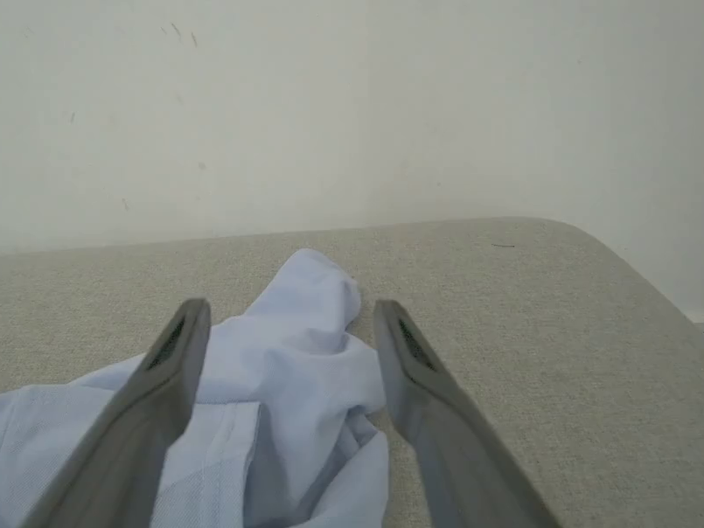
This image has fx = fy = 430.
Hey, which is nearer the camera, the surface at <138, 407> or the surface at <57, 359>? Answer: The surface at <138, 407>.
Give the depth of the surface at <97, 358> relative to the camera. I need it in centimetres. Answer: ~29.8 centimetres.
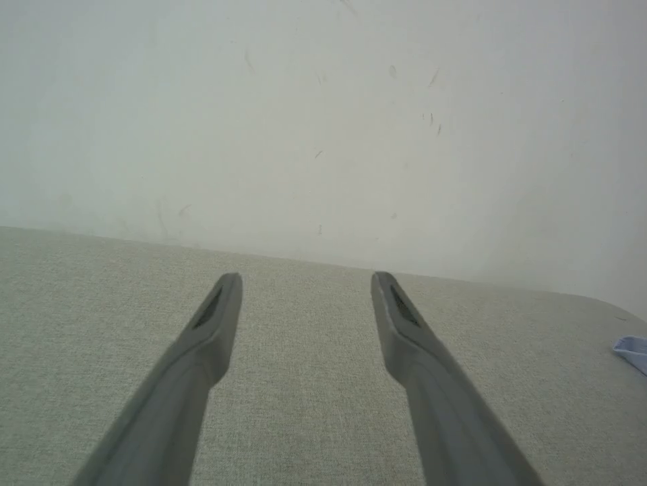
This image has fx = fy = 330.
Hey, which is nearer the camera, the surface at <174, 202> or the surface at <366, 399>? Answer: The surface at <366, 399>.
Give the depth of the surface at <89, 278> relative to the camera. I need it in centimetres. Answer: ~31.4 centimetres.
